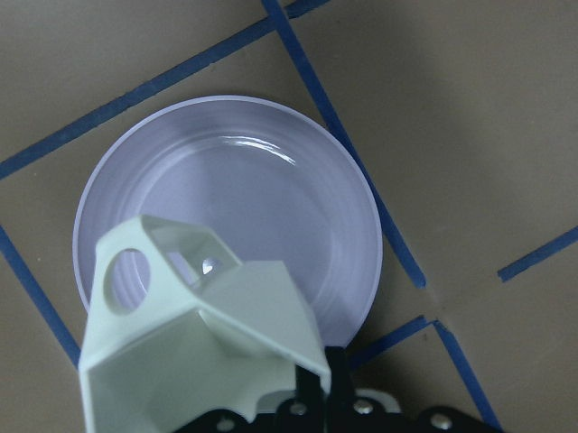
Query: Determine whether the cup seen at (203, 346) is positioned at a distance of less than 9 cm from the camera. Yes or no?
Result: no
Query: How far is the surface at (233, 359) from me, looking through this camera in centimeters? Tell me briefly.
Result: About 20 cm from the camera.
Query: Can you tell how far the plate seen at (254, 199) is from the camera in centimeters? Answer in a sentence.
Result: The depth is 28 cm.
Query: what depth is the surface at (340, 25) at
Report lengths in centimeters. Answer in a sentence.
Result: The surface at (340, 25) sits about 28 cm away.
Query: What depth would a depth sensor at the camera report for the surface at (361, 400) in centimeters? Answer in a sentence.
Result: It's roughly 12 cm from the lens.
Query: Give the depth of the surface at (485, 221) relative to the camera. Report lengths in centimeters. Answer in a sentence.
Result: That's 30 cm.
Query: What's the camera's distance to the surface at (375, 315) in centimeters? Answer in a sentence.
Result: That's 30 cm.
